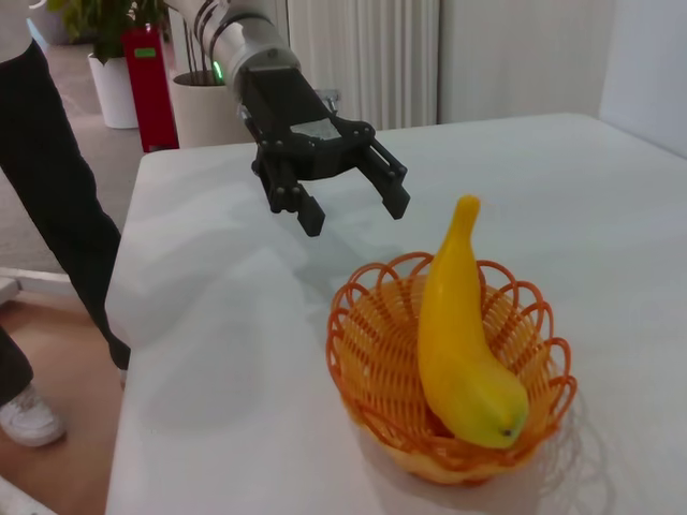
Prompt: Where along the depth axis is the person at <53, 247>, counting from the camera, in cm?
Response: ~138.0 cm.

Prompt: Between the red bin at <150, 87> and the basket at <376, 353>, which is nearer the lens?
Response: The basket.

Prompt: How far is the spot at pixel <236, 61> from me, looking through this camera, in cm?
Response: ~49.2 cm.

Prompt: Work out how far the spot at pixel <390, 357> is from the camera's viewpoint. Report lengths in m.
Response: ~0.384 m.

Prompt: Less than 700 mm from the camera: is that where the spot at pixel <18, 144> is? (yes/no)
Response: No.

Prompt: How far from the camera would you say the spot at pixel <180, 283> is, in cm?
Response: ~51.3 cm.

